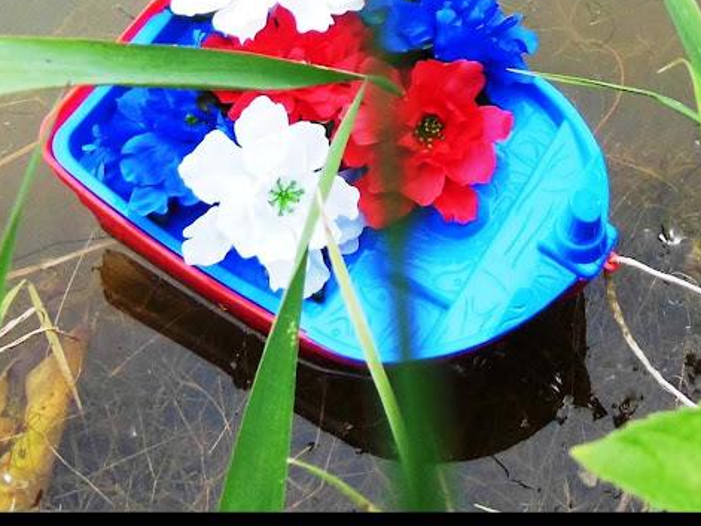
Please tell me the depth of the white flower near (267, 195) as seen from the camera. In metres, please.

about 0.56 m

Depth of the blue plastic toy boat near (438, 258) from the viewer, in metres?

about 0.60 m

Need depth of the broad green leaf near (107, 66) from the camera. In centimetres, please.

about 44 cm

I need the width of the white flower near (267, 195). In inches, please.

about 3 in

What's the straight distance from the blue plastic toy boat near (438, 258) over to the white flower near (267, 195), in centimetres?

about 9 cm

